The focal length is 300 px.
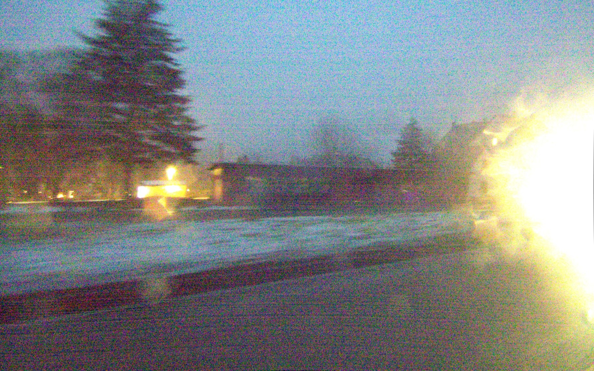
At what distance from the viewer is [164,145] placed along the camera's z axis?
28895 millimetres

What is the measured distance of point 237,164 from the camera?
31.3 m

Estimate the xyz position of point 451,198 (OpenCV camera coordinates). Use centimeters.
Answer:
(2134, 151, 4260)

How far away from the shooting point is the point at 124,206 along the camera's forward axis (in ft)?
77.4

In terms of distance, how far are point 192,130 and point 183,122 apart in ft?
3.11

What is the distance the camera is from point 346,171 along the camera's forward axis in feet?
119

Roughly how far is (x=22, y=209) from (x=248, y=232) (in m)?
20.6

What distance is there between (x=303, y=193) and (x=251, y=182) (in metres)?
7.46

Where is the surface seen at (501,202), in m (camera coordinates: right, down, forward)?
(19.99, 1.44, 30.04)

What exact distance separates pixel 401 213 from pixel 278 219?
7972mm

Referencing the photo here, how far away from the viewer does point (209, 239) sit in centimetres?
884

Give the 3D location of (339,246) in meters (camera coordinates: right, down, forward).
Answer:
(0.96, 1.34, 7.29)

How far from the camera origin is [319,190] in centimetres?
4281

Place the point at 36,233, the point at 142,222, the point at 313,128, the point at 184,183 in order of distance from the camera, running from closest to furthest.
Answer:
the point at 36,233 < the point at 142,222 < the point at 313,128 < the point at 184,183

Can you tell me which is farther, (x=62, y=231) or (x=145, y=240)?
(x=62, y=231)

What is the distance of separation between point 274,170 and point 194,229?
845 inches

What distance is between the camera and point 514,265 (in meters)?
6.19

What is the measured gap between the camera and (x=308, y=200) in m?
34.3

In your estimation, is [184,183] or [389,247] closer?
[389,247]

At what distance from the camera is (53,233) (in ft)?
31.0

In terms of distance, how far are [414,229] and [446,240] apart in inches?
81.7

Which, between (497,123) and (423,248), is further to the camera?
(497,123)

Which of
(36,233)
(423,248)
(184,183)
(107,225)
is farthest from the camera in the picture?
(184,183)
